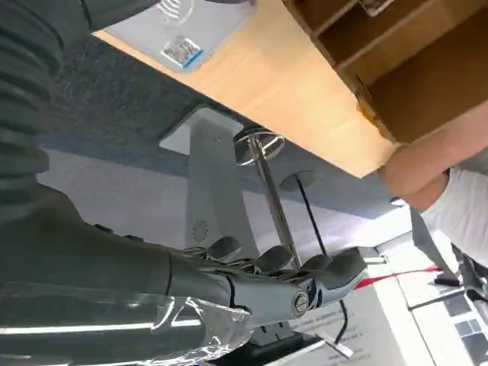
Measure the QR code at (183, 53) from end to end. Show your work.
True span ~ 2.1 cm
Edges: (172, 41), (192, 62)
Span in pixels = sqrt((192 - 172)**2 + (62 - 41)**2) = 29 px
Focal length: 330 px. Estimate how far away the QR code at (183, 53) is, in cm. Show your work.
Distance from the camera = focal length * true span / span in pixels = 330 * 2.1 / 29 = 23.9 cm
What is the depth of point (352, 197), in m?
3.212
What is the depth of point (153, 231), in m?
2.562
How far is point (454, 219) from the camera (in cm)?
66.1
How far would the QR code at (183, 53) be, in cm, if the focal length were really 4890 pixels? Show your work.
Distance from the camera = focal length * true span / span in pixels = 4890 * 2.1 / 29 = 354.1 cm
